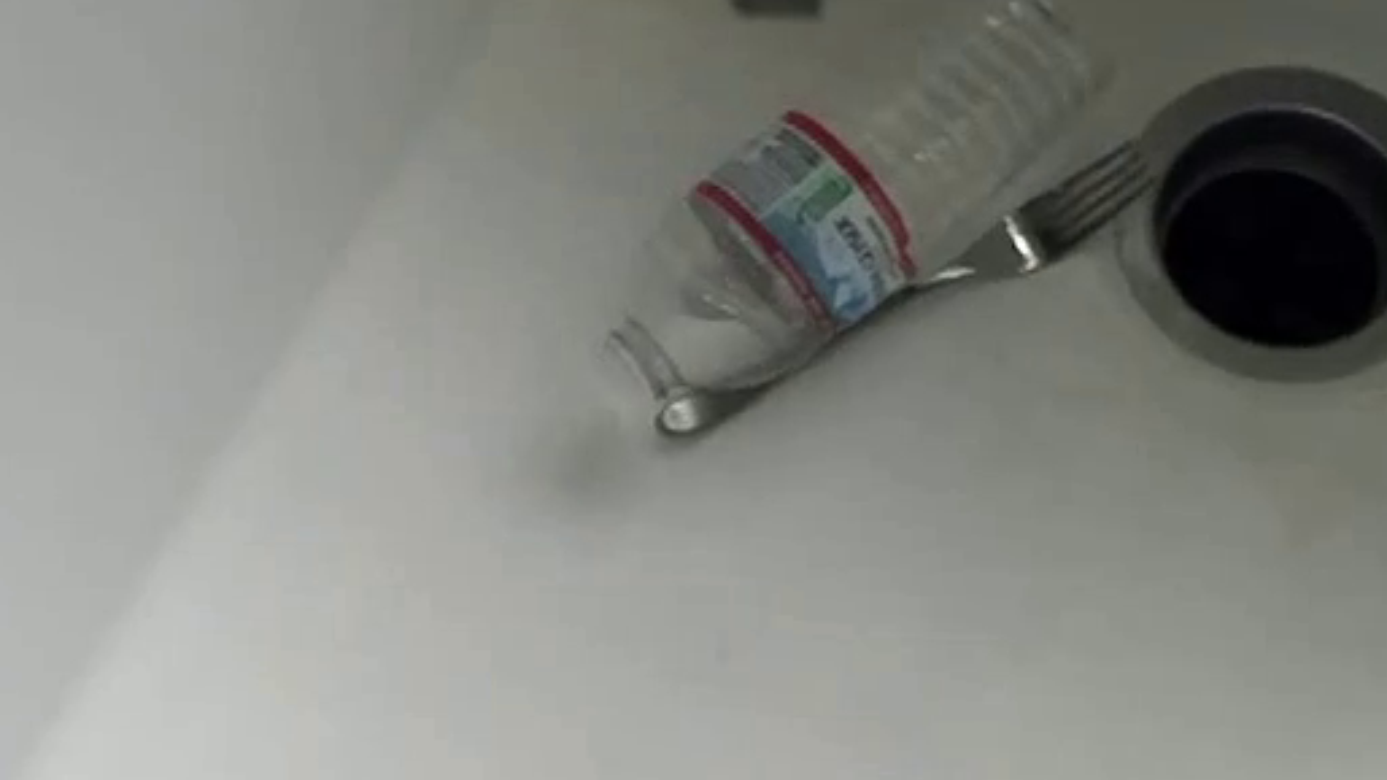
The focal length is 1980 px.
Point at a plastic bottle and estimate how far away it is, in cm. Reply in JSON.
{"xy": [719, 314], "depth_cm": 40.9}
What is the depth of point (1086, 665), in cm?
39.7
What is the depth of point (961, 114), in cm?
42.8
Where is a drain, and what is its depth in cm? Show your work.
Position in the image: (1296, 252)
Endpoints: (1271, 380), (1321, 73)
Size in the image = √((1321 − 1271)² + (380 − 73)²) = 311 px
Physical size ≈ 7.0 cm
Distance = focal length × physical size ÷ size in the image = 1980 × 7.0 ÷ 311 = 44.6 cm
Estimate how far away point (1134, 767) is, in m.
0.390
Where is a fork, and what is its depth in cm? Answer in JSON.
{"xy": [1067, 211], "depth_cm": 42.8}
